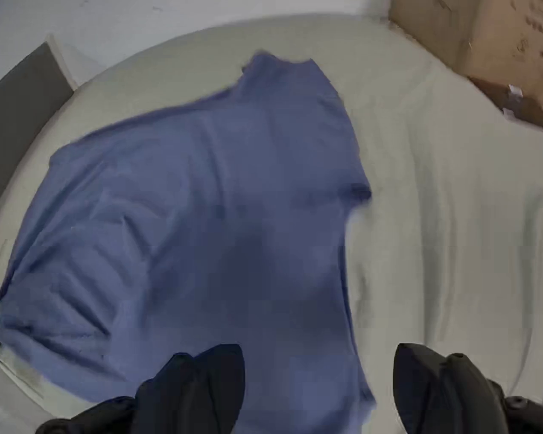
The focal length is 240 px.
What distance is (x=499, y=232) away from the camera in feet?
0.583

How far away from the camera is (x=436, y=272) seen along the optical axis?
6.76 inches

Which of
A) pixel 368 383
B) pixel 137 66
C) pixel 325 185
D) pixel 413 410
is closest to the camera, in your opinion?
pixel 413 410

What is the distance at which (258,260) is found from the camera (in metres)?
0.207

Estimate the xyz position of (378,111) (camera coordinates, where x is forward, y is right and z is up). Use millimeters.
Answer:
(300, 142, 153)

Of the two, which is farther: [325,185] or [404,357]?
[325,185]

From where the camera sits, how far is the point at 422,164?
23.8cm

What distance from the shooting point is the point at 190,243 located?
22.8 cm

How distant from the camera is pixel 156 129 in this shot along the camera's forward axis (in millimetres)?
359

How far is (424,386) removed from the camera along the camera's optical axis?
63mm

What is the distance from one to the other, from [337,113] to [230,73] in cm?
25.4

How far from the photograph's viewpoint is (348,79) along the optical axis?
0.358m

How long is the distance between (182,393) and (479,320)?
223 mm

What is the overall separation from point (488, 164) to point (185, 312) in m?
0.394

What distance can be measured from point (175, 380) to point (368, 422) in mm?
149

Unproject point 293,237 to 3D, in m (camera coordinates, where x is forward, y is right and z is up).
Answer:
(0.214, 0.019, -0.018)

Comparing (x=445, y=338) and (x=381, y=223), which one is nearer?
(x=445, y=338)

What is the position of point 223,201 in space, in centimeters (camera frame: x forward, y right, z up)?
(24.9, -4.9, 1.6)

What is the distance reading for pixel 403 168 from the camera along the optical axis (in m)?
0.239

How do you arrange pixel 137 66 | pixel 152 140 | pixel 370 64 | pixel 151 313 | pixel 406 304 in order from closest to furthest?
pixel 406 304
pixel 151 313
pixel 152 140
pixel 370 64
pixel 137 66

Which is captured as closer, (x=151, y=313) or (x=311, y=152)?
(x=151, y=313)

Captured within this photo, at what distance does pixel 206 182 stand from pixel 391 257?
0.206 metres

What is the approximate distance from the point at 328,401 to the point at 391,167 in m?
0.236
